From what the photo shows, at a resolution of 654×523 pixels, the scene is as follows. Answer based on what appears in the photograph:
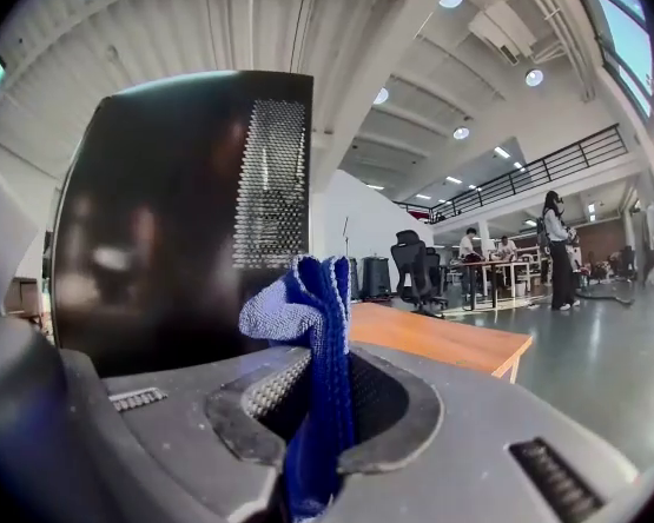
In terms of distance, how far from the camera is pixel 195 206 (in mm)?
132

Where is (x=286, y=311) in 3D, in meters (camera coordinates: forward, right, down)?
(0.097, -0.022, 0.028)

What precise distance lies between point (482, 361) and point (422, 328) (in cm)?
32.0

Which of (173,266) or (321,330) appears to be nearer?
(321,330)

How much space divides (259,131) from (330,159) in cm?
275.1

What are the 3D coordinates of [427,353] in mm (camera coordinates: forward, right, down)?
(408, 264, 248)

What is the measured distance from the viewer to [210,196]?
13.7cm

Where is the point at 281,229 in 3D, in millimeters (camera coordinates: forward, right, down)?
(150, -40, -28)

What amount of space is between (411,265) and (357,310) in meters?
1.306

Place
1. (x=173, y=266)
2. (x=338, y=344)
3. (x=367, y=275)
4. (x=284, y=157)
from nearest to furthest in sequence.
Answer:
(x=338, y=344)
(x=173, y=266)
(x=284, y=157)
(x=367, y=275)

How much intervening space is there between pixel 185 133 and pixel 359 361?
25.1 cm

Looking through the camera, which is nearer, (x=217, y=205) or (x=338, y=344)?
(x=338, y=344)

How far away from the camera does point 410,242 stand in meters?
2.035

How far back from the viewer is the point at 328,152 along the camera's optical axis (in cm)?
234.9

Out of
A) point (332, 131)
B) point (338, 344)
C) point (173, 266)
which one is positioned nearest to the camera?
point (338, 344)

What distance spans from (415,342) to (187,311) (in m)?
0.584

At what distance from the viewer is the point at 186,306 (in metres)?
0.128

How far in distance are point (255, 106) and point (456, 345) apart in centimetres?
67.6

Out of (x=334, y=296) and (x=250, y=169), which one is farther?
(x=250, y=169)

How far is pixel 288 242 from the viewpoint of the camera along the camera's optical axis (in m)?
0.151

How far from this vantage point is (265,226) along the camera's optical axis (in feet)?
0.480

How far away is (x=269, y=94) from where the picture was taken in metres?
0.156

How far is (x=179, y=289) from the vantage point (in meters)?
0.125
